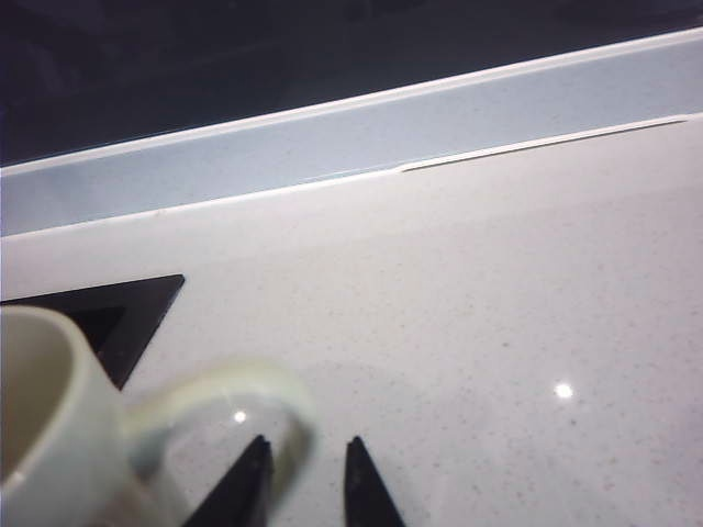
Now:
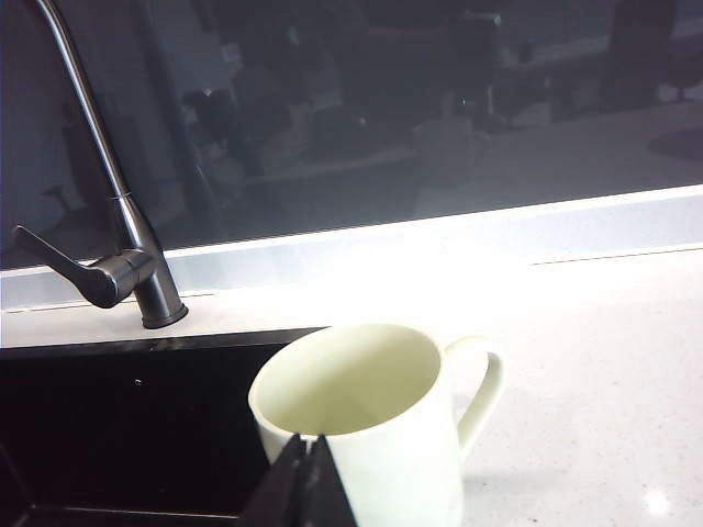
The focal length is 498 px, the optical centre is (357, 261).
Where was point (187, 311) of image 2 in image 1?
out of view
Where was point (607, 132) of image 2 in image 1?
out of view
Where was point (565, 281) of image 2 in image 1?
[448, 189]
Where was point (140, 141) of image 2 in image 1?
out of view
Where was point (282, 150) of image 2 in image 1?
[32, 19]
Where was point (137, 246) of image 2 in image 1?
out of view
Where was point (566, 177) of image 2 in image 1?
[446, 41]
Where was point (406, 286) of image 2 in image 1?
[244, 211]
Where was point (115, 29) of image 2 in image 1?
out of view
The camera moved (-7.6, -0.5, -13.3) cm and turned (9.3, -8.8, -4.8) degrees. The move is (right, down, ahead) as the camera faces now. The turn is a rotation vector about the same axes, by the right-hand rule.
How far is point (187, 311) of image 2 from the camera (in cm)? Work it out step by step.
In image 1: out of view, so can't triangulate
Estimated depth ~ 56.5 cm
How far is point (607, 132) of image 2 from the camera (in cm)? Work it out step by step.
In image 1: out of view, so can't triangulate
Estimated depth ~ 46.0 cm
